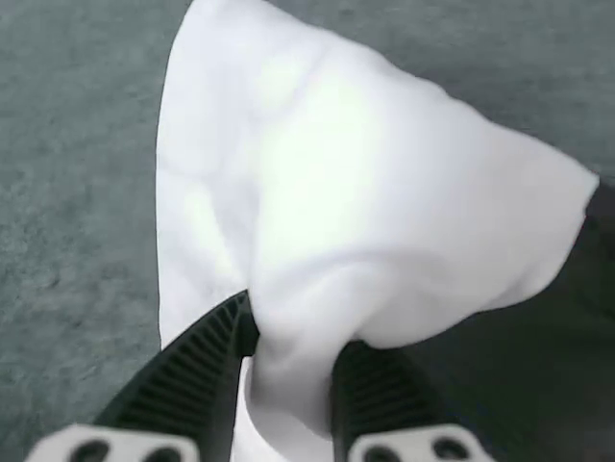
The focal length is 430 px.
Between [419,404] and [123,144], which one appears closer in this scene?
[419,404]

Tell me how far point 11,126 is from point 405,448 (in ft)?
1.265

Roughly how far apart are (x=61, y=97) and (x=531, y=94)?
0.371 meters

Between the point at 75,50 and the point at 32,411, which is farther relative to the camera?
the point at 75,50

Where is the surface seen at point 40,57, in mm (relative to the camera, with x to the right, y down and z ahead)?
(-222, -140, 347)

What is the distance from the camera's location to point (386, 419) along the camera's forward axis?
8.2 cm

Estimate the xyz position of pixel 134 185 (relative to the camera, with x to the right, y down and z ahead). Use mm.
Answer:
(-139, -35, 330)

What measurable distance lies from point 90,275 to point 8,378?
0.296 feet

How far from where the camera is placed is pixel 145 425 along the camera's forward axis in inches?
3.07

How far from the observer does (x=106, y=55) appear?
348mm

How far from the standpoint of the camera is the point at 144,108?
34.1 cm

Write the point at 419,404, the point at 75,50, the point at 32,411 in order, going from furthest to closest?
the point at 75,50, the point at 32,411, the point at 419,404

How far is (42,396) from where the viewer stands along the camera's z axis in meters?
0.304

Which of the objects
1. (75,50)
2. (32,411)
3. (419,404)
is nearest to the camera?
(419,404)

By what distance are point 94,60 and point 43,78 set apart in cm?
4.2

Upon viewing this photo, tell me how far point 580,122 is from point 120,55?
0.368m

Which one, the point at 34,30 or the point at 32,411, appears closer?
the point at 32,411

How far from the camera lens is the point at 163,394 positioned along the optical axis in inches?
3.39

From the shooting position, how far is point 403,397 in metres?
0.087

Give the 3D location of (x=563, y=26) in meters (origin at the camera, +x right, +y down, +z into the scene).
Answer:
(0.202, -0.168, 0.356)

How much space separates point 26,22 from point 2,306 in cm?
22.9

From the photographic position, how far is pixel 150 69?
346mm

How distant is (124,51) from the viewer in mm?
349
